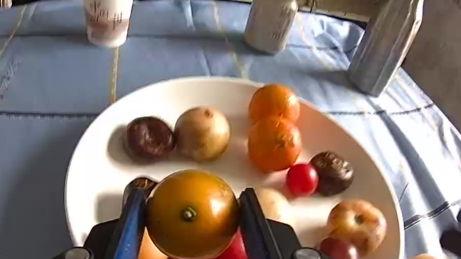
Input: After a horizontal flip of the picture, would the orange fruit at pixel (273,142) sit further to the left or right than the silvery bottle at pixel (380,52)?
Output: right
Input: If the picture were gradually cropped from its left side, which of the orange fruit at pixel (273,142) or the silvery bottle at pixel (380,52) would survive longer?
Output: the silvery bottle
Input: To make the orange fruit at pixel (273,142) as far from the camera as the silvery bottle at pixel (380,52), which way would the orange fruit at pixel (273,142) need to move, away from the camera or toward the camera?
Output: away from the camera
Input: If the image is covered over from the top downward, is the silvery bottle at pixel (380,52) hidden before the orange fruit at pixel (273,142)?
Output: yes
